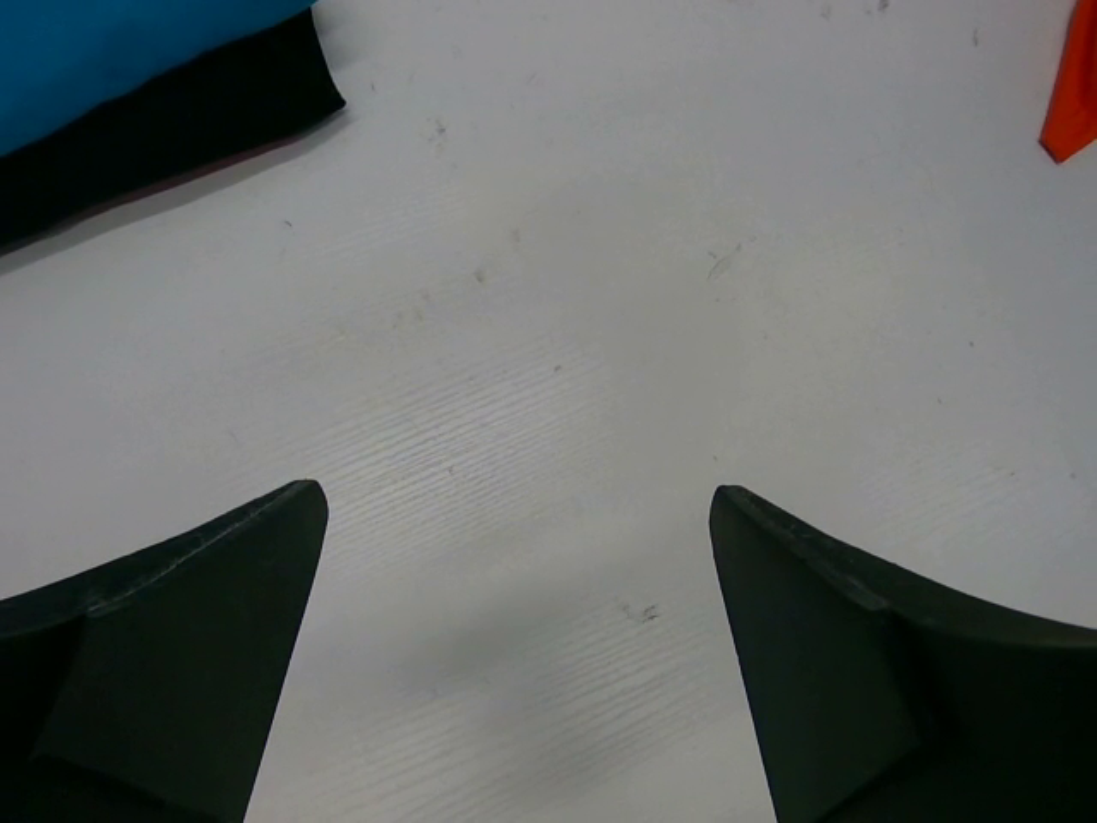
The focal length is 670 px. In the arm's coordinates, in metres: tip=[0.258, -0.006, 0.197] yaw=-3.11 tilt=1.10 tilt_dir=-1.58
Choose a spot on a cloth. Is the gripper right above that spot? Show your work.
Cloth: pixel (261, 90)
Going straight down, the gripper lands at: (497, 535)
Offset right in the picture ≈ -0.118 m
Offset up in the picture ≈ 0.206 m
Picture right, in the arm's axes = (cos(yaw), sin(yaw)) = (cos(-3.11), sin(-3.11)) = (-1.000, -0.032)
Picture up, in the arm's axes = (-sin(yaw), cos(yaw)) = (0.032, -1.000)
Move = offset right · picture right + offset up · picture up = -0.118 · (-1.000, -0.032) + 0.206 · (0.032, -1.000) = (0.125, -0.202) m
Target = tip + move = (0.258, -0.006) + (0.125, -0.202) = (0.383, -0.208) m
Length of the move = √(0.125² + (-0.202)²) = 0.238 m
Lined up (within 0.02 m)? 0.238 ≥ 0.02, so no
